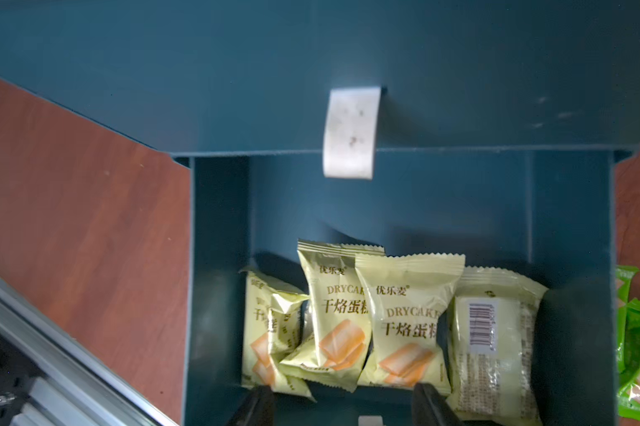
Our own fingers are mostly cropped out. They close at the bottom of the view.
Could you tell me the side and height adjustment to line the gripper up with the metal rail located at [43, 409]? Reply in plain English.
Roughly 12.9 in left and 7.8 in down.
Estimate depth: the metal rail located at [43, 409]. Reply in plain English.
11.9 in, roughly.
